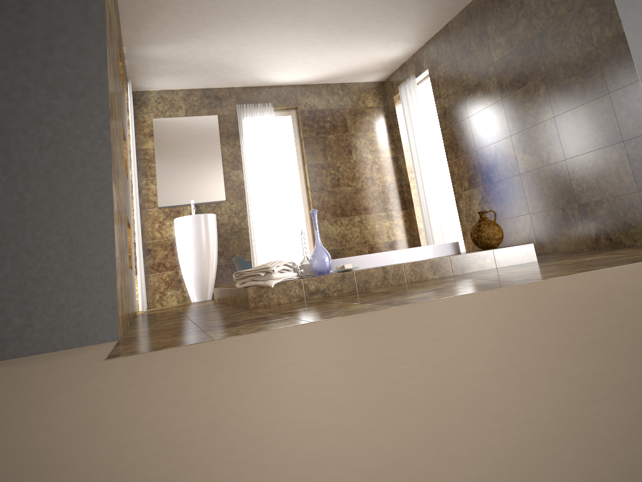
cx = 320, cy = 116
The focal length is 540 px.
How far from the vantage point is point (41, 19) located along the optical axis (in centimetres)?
265

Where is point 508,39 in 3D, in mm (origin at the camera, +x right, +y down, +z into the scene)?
(1703, -694, 4930)

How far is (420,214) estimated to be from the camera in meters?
6.86

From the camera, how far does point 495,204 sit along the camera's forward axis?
525 cm

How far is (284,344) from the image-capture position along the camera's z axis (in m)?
1.42

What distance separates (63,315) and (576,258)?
291 cm

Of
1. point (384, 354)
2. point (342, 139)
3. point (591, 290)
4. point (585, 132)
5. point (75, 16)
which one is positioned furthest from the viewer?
point (342, 139)

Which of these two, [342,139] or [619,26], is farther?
[342,139]

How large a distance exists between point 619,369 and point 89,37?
2604 mm

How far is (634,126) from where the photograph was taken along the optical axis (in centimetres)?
371

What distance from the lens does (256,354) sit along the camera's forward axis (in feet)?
4.33

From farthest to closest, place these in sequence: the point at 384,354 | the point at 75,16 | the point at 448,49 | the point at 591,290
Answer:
the point at 448,49 > the point at 75,16 > the point at 591,290 > the point at 384,354

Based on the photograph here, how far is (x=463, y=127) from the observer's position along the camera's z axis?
224 inches

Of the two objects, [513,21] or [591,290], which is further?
[513,21]

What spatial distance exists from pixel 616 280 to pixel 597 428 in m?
1.46

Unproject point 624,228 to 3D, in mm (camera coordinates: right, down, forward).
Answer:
(2149, 795, 3833)

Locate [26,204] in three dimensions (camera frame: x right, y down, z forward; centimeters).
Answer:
(-130, 39, 239)

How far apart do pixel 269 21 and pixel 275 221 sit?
8.26ft

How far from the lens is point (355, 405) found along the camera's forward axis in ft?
2.38

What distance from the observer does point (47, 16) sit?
8.72 feet

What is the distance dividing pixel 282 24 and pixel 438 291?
11.5 feet

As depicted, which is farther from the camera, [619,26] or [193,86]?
[193,86]

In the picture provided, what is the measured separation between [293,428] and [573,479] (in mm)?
348
